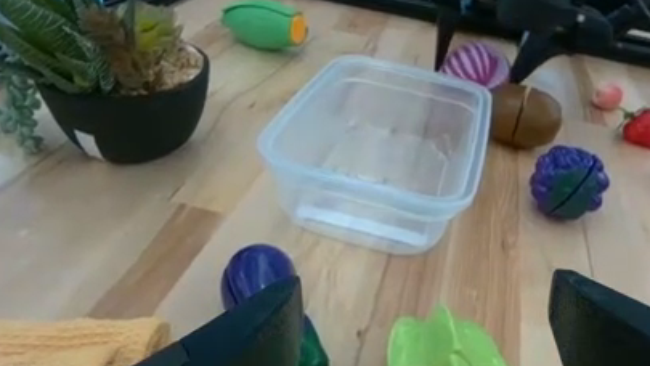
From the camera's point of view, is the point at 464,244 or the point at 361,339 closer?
the point at 361,339

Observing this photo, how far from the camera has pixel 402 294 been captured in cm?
27.5

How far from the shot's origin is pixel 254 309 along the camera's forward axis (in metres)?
0.089

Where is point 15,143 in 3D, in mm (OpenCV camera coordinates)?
(-202, -25, 362)

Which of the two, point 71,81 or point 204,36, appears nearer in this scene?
point 71,81

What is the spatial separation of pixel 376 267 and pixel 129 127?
0.554ft

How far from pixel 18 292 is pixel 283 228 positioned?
13.5 cm

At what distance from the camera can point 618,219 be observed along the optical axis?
1.150 feet

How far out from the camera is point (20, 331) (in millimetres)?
211

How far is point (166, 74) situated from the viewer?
1.097 ft

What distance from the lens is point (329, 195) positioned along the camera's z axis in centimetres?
27.9

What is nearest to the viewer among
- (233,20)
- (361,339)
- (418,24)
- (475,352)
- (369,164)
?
(475,352)

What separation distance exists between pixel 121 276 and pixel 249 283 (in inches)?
3.09

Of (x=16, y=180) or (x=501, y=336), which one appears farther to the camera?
(x=16, y=180)

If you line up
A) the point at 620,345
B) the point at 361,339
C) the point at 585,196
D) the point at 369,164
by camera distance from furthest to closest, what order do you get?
the point at 369,164, the point at 585,196, the point at 361,339, the point at 620,345

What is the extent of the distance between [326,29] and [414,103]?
254 mm

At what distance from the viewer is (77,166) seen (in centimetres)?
34.7

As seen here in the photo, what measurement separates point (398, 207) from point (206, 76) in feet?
0.541

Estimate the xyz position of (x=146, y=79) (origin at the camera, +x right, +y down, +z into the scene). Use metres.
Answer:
(-0.103, -0.060, 0.317)

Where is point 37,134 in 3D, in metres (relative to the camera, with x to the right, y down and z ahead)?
(-0.194, -0.033, 0.374)

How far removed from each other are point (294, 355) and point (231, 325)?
2.1cm

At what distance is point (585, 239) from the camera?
12.90 inches

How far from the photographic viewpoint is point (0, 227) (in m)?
0.295
